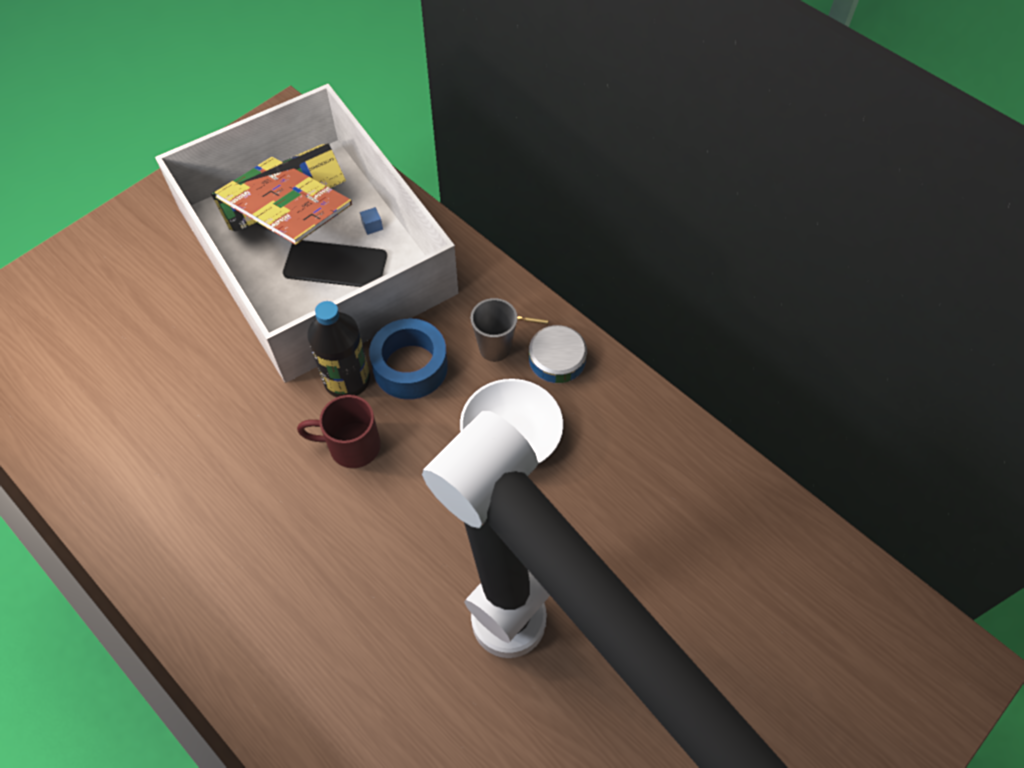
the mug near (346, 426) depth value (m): 1.32
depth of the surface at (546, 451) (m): 1.28
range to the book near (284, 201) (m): 1.41
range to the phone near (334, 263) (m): 1.46
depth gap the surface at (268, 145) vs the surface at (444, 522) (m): 0.28
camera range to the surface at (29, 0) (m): 3.07
